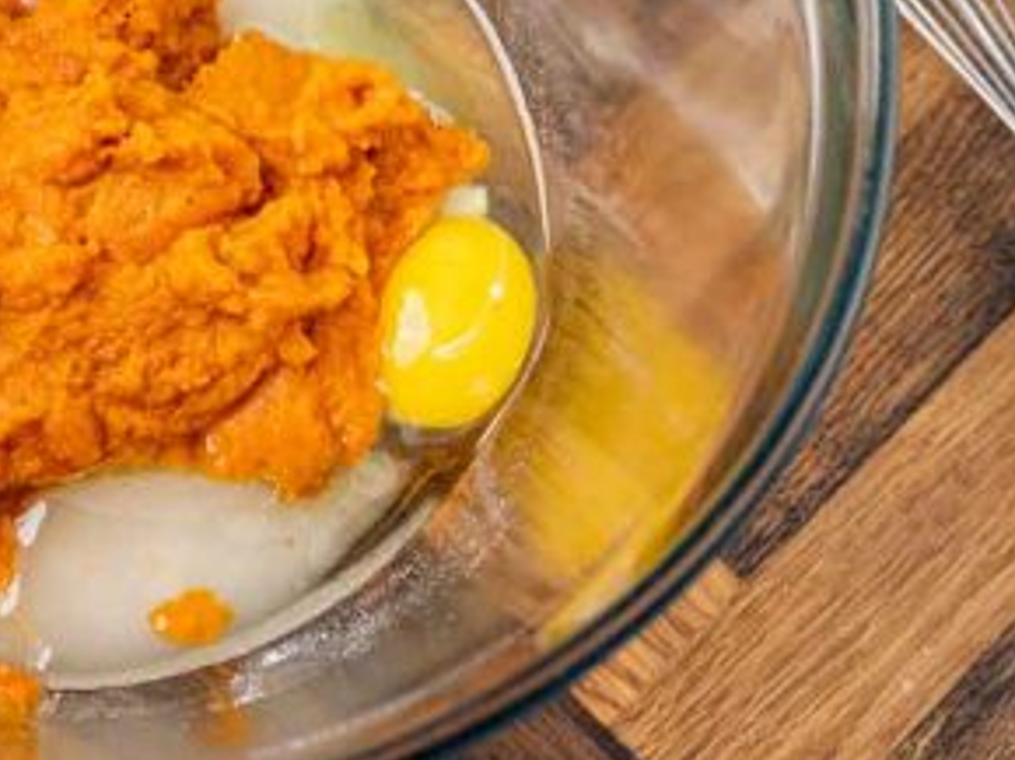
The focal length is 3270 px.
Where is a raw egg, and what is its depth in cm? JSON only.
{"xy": [456, 323], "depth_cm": 61.1}
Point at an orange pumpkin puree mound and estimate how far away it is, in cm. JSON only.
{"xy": [68, 243], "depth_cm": 59.1}
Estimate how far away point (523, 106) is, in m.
0.650
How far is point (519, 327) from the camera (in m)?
0.618
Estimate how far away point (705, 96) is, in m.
0.619
